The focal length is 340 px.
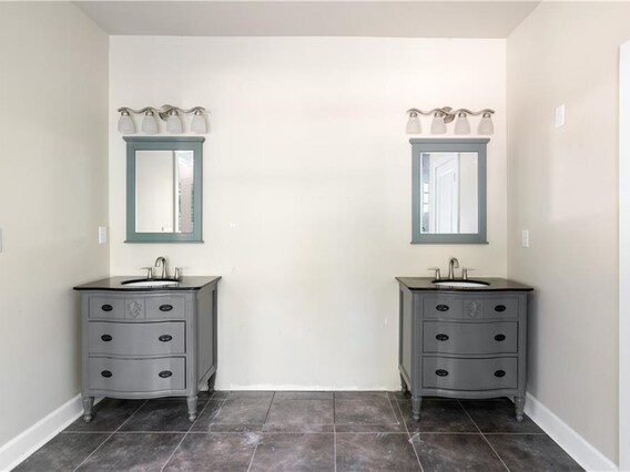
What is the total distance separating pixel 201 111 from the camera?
255 cm

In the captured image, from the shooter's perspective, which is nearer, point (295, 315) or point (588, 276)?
point (588, 276)

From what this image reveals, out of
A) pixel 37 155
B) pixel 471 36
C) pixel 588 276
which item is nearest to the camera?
pixel 588 276

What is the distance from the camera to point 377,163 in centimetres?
259

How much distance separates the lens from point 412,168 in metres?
2.57

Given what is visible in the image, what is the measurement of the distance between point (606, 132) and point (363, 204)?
1.48 m

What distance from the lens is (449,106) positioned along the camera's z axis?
2.57 m

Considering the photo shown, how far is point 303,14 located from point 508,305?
2387 mm

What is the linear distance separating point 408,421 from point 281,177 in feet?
6.34

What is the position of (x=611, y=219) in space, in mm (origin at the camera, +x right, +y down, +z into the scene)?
(1448, -79, 1578)

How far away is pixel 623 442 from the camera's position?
151 centimetres

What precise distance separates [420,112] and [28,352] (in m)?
2.95

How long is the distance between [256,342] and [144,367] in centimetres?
78

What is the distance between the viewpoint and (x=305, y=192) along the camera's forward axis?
103 inches

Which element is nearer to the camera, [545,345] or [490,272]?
[545,345]

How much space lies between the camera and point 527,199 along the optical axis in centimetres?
229

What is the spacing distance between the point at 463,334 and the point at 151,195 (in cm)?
247

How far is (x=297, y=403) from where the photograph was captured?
2408 millimetres

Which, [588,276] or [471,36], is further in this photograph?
[471,36]

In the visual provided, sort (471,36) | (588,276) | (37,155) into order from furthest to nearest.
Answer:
(471,36)
(37,155)
(588,276)

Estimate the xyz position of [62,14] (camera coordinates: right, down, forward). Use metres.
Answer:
(-1.62, -1.43, 2.23)

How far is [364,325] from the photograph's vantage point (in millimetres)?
2603

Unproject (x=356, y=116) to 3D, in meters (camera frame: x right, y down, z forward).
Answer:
(0.33, -0.93, 2.60)
